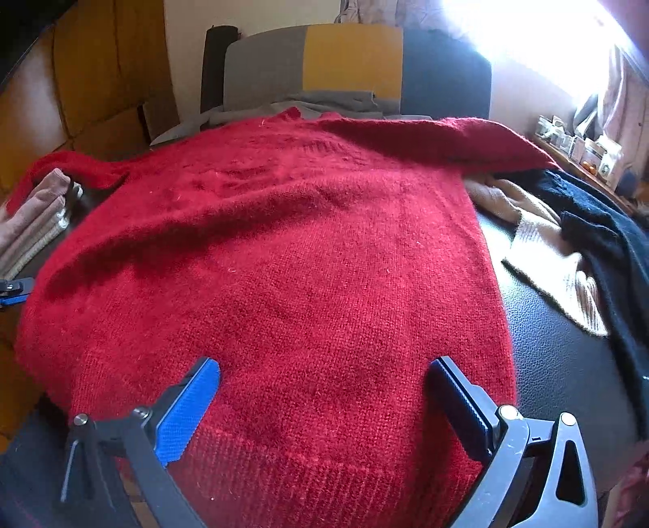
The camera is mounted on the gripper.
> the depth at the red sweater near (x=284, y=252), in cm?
15 centimeters
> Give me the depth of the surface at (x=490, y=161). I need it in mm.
230 millimeters
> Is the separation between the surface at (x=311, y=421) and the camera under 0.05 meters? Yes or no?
no
